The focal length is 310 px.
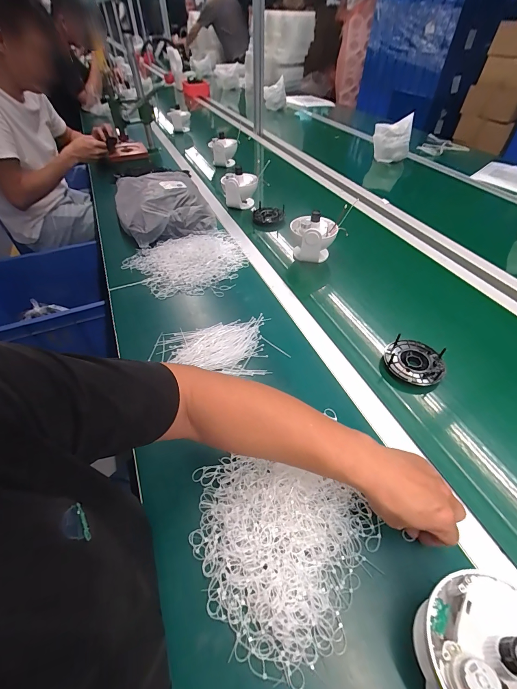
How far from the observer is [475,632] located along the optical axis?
274 mm

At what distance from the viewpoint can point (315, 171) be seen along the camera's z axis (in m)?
1.144

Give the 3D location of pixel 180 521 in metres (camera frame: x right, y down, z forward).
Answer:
(-0.099, 0.226, 0.395)

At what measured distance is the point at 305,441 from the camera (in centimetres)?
33.4

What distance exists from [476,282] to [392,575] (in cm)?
74.2

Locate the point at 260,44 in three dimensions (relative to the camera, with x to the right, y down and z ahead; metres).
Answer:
(0.013, -1.687, 1.742)

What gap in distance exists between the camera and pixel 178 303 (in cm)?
70.6

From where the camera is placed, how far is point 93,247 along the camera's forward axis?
1.213 metres

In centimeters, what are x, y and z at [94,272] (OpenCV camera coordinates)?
(-65.1, -28.4, 122.8)

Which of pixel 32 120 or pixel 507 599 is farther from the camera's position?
pixel 32 120

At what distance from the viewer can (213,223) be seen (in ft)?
2.992

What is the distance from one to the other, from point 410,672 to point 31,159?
1541 millimetres

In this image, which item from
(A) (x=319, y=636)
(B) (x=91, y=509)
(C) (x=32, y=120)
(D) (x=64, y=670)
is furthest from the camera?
(C) (x=32, y=120)

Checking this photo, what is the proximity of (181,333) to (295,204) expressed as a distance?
2.354 feet

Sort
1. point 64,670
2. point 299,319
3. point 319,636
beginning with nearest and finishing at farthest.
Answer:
point 64,670 → point 319,636 → point 299,319

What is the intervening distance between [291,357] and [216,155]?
119.7cm

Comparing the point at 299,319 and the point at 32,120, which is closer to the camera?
the point at 299,319

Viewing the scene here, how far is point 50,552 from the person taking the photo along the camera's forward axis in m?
0.201

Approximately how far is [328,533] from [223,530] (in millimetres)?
126

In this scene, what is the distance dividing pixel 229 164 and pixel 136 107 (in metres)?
0.433

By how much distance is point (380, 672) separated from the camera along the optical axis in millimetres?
305

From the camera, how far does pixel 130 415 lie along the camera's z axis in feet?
0.900

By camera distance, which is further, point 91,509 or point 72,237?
point 72,237
